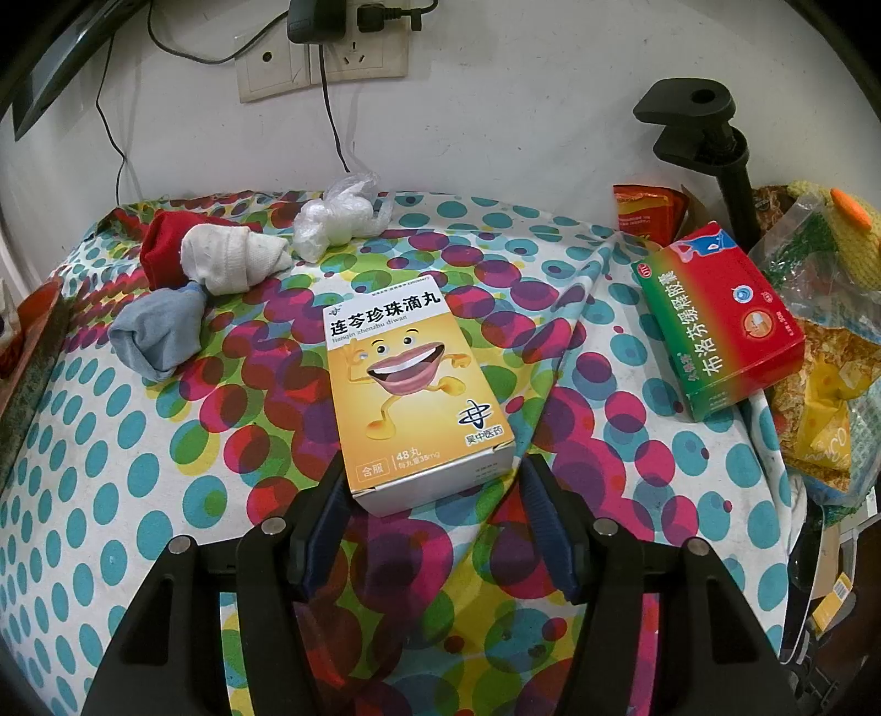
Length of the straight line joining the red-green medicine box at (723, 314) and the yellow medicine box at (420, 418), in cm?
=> 15.7 cm
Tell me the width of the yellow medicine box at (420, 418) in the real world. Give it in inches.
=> 1.9 in
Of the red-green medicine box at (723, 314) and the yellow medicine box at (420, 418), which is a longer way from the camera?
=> the red-green medicine box
